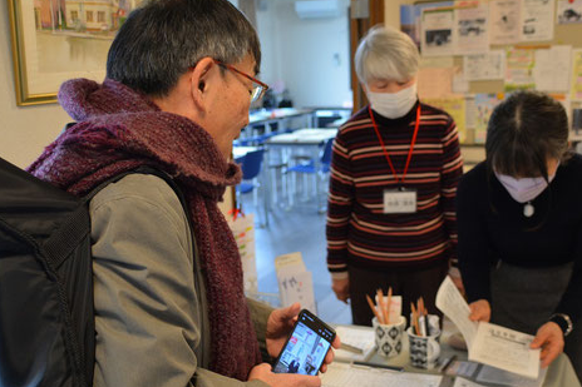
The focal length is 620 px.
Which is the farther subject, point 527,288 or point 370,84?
point 370,84

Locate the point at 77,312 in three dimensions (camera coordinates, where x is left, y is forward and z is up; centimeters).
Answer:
(24, 71, -14)

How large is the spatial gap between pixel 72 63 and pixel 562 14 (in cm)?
322

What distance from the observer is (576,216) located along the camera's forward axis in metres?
1.71

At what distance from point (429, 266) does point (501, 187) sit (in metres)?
0.60

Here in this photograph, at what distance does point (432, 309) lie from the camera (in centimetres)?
237

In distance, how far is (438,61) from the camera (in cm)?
410

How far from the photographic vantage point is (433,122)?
230 centimetres

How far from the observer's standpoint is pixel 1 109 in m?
1.38

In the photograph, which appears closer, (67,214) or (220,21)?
(67,214)

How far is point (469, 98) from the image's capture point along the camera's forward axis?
4.06m

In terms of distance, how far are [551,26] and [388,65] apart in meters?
2.08

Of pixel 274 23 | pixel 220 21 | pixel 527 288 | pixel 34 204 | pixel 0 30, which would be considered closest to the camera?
pixel 34 204

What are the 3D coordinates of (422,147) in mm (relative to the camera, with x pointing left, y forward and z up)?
(-478, 2280, 169)

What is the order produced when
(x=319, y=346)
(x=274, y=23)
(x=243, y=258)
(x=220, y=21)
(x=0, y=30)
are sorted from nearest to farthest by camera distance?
(x=220, y=21) → (x=319, y=346) → (x=0, y=30) → (x=243, y=258) → (x=274, y=23)

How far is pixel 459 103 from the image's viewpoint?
4.08 metres

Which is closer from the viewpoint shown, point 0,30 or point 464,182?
point 0,30

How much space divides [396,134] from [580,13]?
7.13ft

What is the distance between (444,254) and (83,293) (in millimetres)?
1841

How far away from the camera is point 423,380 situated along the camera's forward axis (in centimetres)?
157

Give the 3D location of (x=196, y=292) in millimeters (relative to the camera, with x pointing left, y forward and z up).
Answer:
(130, 851, -136)

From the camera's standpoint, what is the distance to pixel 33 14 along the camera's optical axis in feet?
4.69

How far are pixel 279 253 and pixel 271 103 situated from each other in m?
6.23
